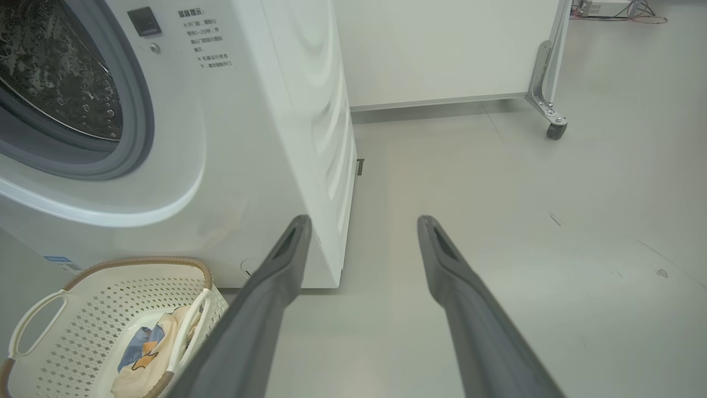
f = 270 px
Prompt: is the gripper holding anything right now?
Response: No, nothing between the fingers

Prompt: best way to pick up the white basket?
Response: Lift by its looped side handles, keep it level

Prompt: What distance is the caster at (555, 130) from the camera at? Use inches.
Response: 30.5 in

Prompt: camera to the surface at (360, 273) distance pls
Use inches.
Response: 22.5 in

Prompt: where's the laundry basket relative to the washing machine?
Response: The basket is on the floor next to the front of the washer, below its door.

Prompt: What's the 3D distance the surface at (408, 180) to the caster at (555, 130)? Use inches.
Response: 18.4 in

